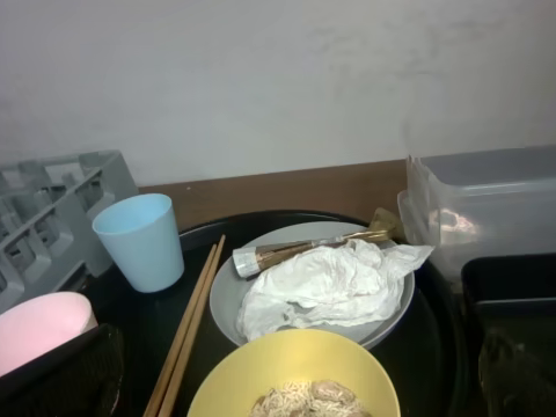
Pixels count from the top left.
The maximum extent of the cup is roughly 0.10 m.
From the image, the width of the cup is estimated at 0.07 m.
Comparing the bowl and the cup, the more distant object is the cup.
